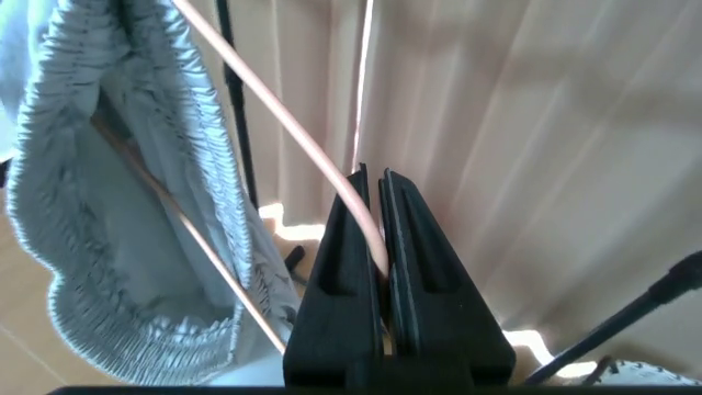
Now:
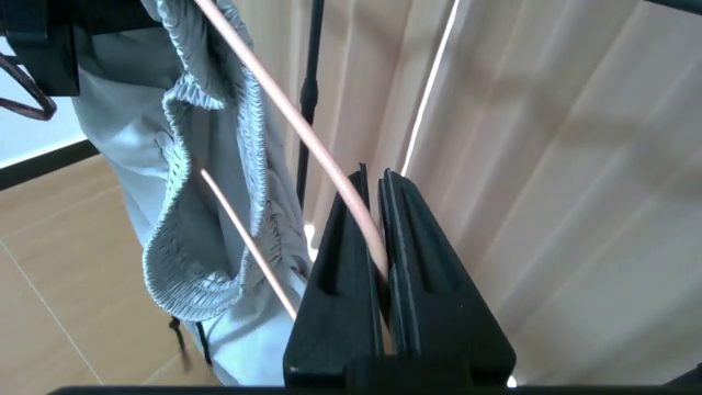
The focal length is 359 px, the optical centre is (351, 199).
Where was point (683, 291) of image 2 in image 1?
[635, 212]
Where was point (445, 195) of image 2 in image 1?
[403, 154]
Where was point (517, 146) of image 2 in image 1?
[463, 93]
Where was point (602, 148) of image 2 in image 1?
[545, 83]
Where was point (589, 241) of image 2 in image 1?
[545, 178]
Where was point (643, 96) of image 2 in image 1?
[577, 22]
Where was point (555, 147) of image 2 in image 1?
[500, 89]
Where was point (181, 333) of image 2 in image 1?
hidden
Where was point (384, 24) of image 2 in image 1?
out of view
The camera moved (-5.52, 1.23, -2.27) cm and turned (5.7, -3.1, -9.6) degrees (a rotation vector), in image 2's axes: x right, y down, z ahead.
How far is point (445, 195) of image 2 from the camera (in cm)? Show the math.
In image 1: (403, 154)
Lens distortion: small
With the camera's turn undone = (403, 154) rotated by (-5.7, 3.1, 9.6) degrees = (426, 200)
Shift in x = 426 - 445 = -19 px
Pixels from centre = 426 - 351 = 75 px
Depth = (focal length * move right - pixels from centre * move ahead) / shift = (359 * (-5.52) - 75 * (-2.27)) / (-19) = (-1981.68 - (-170.25)) / (-19) = -1811.43 / (-19) = 95.3 cm
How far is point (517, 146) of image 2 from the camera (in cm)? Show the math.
In image 1: (463, 93)
Lens distortion: small
With the camera's turn undone = (463, 93) rotated by (-5.7, 3.1, 9.6) degrees = (495, 151)
Shift in x = 495 - 517 = -22 px
Pixels from centre = 495 - 351 = 144 px
Depth = (focal length * move right - pixels from centre * move ahead) / shift = (359 * (-5.52) - 144 * (-2.27)) / (-22) = (-1981.68 - (-326.88)) / (-22) = -1654.8 / (-22) = 75.2 cm
